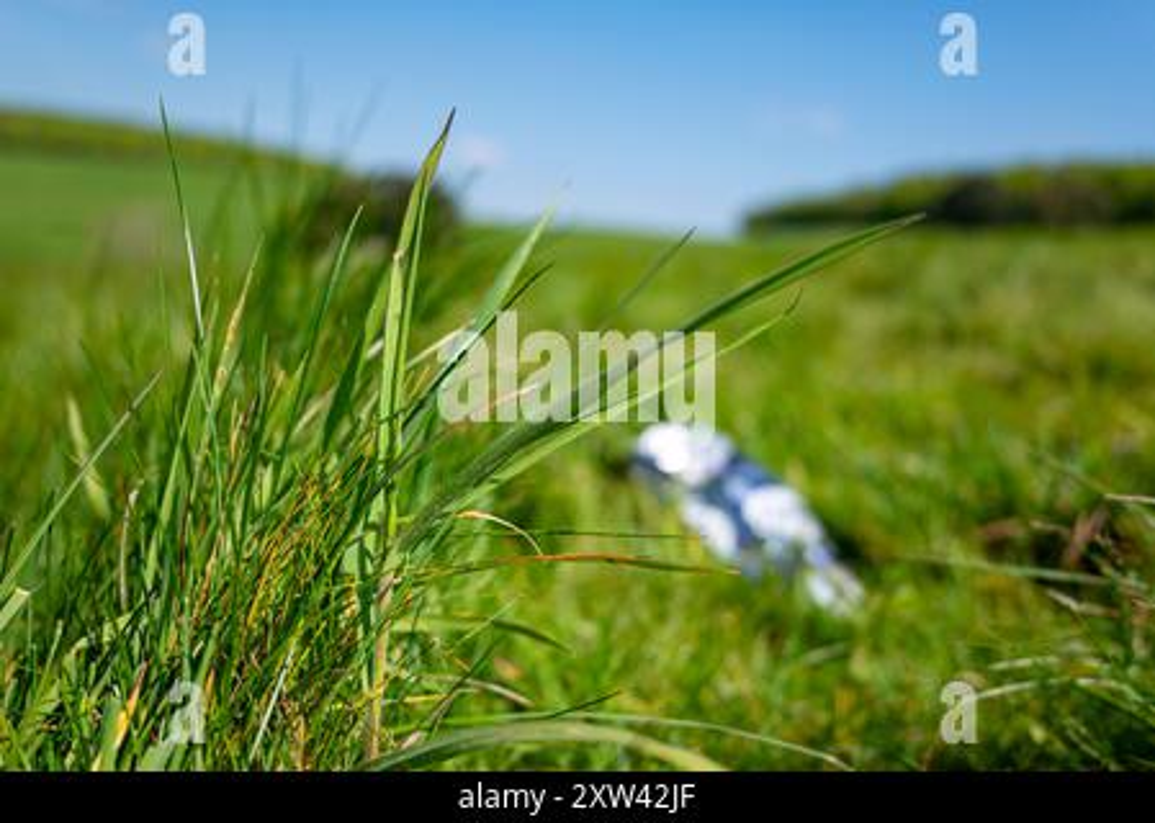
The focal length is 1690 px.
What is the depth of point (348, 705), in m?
0.536
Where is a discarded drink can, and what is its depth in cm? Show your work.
Location: (744, 510)
Edges: (644, 433), (857, 603)
Size in pixels = sqrt((857 - 644)^2 + (603 - 433)^2) = 273 px
Actual size: about 15.5 cm
Distance from the camera = focal length * actual size / size in pixels = 1690 * 15.5 / 273 = 96.0 cm
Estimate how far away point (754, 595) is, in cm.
85.4
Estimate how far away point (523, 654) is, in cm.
71.6
